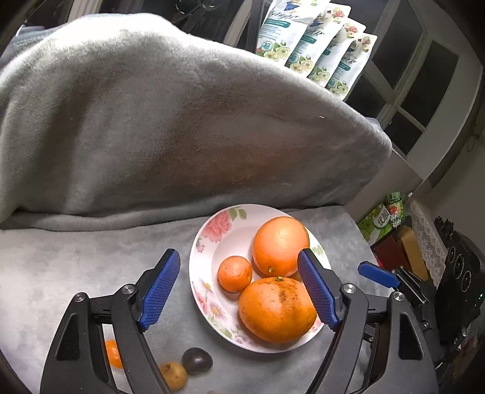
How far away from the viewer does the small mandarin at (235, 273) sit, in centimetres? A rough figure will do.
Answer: 16 centimetres.
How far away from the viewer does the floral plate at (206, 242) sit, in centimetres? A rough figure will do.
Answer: 19 centimetres.
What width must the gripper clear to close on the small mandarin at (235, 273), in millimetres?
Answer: 34 millimetres.
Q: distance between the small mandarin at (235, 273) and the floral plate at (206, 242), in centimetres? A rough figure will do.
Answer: 4 centimetres.
